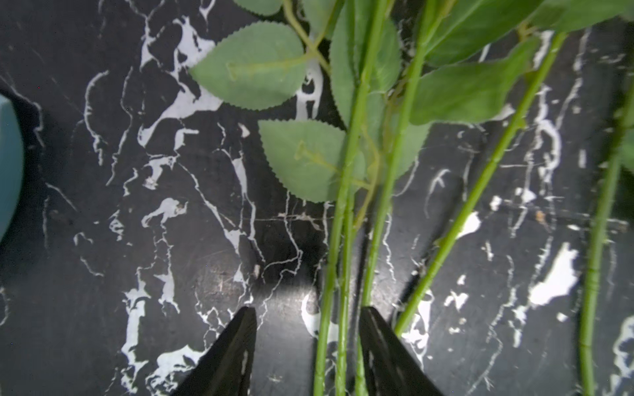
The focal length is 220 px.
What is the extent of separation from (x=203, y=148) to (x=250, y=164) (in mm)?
23

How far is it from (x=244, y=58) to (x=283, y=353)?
144 millimetres

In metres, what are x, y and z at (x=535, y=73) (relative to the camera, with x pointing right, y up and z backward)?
(0.117, 0.058, -0.115)

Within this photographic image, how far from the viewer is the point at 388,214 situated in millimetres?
122

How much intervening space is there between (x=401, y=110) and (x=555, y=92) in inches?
3.82

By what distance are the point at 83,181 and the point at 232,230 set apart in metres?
0.071

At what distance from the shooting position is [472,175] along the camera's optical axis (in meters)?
0.125

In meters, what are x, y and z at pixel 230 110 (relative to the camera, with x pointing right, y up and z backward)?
(-0.038, 0.038, -0.108)

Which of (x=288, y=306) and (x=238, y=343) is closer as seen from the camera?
(x=238, y=343)

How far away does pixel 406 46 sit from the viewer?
0.115 m

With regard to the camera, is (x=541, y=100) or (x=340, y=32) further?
(x=541, y=100)

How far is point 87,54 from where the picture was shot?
0.322 ft

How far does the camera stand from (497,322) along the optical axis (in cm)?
13.8

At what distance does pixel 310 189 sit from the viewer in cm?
10.6

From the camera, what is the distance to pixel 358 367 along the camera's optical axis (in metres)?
0.127

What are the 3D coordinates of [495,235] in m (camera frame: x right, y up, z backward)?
(0.109, -0.023, -0.131)

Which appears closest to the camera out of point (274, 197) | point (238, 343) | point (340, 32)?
point (238, 343)

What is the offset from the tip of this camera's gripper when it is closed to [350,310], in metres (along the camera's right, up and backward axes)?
(0.023, -0.011, -0.030)

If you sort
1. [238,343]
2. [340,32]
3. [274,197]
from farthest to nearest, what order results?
1. [274,197]
2. [340,32]
3. [238,343]

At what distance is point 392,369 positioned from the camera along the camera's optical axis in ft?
0.229

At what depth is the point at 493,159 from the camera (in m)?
0.117

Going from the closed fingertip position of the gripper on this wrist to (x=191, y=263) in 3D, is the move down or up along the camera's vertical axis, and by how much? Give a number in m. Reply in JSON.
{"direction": "up", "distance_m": 0.017}

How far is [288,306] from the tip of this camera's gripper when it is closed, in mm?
29

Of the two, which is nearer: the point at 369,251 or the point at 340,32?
the point at 340,32

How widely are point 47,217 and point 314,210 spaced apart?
12.6cm

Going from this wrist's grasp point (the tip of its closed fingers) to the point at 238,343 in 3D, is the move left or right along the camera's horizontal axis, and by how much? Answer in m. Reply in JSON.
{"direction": "left", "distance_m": 0.023}

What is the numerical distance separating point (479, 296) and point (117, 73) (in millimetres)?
222
